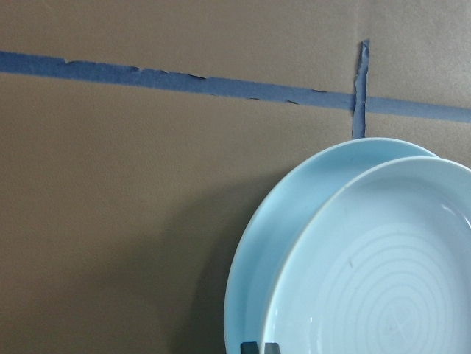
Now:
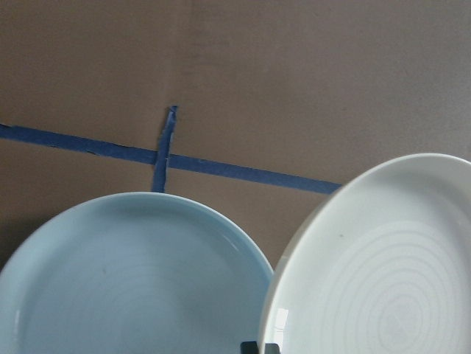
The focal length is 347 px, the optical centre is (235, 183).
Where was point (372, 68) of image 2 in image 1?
out of view
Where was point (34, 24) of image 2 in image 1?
out of view
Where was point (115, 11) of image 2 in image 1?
out of view
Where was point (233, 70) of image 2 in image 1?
out of view
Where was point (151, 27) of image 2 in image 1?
out of view
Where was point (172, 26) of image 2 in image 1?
out of view
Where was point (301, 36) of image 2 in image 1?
out of view
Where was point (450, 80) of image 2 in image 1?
out of view
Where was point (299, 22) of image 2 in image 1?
out of view
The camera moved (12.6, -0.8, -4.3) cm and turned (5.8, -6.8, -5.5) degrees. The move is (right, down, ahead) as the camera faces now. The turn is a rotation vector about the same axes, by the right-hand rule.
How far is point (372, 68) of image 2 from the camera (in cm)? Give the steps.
In image 1: out of view, so can't triangulate
Depth: about 27.9 cm
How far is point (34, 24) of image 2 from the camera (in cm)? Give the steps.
In image 1: out of view, so can't triangulate
Depth: about 23.0 cm
